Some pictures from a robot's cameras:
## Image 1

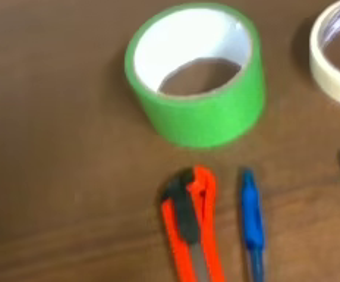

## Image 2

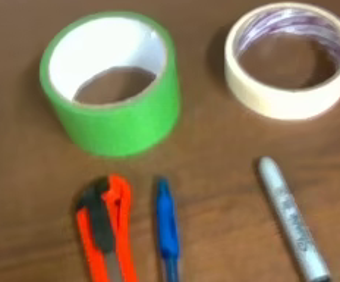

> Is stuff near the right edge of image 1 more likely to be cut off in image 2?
no
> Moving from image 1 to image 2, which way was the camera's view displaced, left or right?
right
